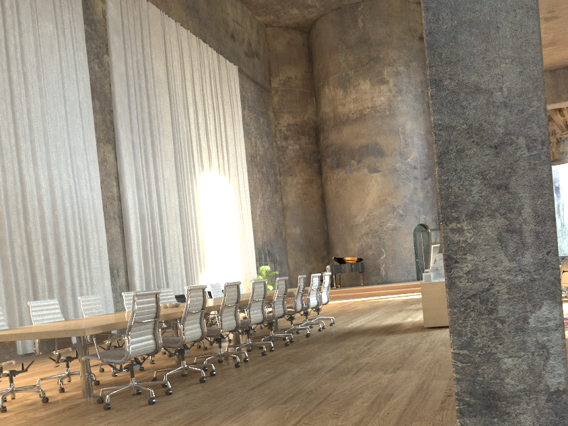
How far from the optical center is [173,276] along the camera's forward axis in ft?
52.1

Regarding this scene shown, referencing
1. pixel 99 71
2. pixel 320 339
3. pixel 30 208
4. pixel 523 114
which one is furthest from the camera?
pixel 99 71

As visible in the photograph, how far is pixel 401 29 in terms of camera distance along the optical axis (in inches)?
971

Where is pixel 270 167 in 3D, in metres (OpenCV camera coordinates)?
(-0.56, -1.83, 24.63)

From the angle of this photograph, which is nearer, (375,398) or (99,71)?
(375,398)

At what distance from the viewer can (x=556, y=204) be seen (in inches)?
861

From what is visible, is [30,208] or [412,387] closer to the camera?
[412,387]

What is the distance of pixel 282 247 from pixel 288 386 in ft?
63.7

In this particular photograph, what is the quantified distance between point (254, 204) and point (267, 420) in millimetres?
18477

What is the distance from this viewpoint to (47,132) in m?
12.1

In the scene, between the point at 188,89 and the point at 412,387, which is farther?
the point at 188,89

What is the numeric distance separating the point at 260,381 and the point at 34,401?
2.33 m

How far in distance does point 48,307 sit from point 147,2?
12.0 metres

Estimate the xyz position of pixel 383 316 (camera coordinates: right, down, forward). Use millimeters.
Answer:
(2076, 2141, 12075)

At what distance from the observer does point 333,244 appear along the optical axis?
83.4 feet

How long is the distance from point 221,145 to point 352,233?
7.18 metres

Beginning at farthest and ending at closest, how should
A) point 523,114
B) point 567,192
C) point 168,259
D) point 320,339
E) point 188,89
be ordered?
point 567,192 → point 188,89 → point 168,259 → point 320,339 → point 523,114

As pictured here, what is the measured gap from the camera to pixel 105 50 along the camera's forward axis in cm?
1487

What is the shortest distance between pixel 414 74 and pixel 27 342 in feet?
62.0

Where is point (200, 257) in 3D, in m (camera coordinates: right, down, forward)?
(-2.46, 1.31, 17.39)

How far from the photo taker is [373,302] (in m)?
17.4

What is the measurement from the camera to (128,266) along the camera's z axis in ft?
46.6

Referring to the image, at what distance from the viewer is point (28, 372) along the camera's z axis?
840 centimetres
